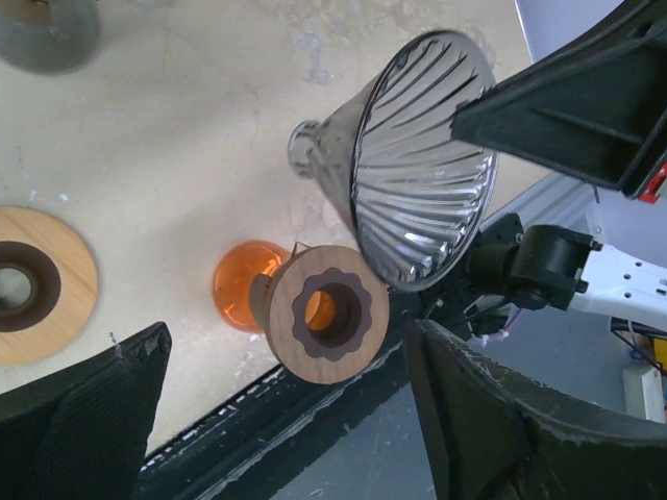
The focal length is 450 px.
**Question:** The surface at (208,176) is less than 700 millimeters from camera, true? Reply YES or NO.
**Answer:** YES

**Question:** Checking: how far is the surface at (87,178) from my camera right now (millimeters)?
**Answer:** Maybe 360 millimeters.

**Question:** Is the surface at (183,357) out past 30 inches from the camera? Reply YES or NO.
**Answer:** NO

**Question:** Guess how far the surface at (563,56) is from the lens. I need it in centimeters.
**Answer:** It's 20.6 centimeters away.

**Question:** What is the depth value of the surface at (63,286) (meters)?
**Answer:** 0.343 meters.

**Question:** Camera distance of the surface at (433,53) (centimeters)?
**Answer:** Maybe 19.2 centimeters.

